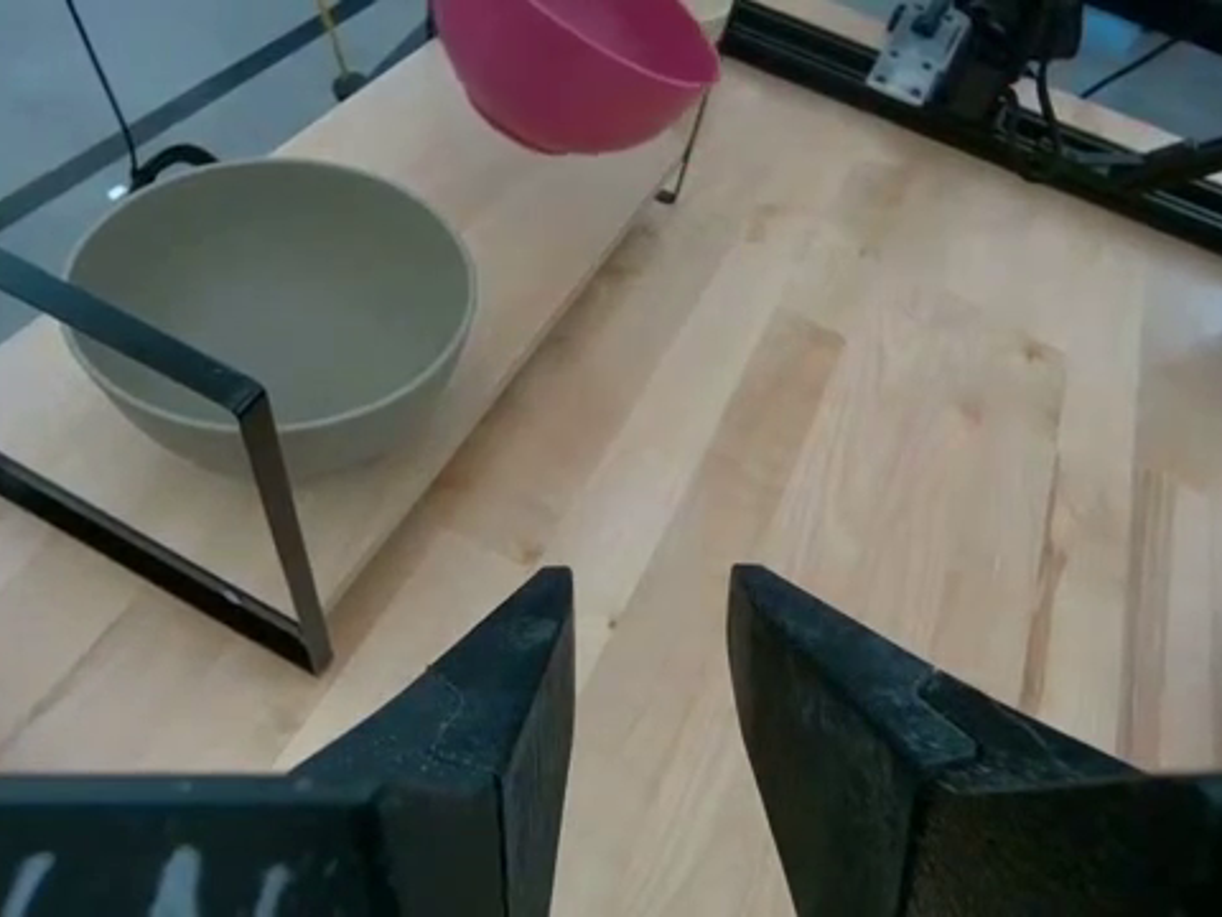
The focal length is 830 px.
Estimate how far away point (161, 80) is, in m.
1.934
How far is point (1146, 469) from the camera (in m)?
0.494
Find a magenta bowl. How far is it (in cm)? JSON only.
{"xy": [576, 62], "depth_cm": 35.2}
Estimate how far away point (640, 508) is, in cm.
41.6
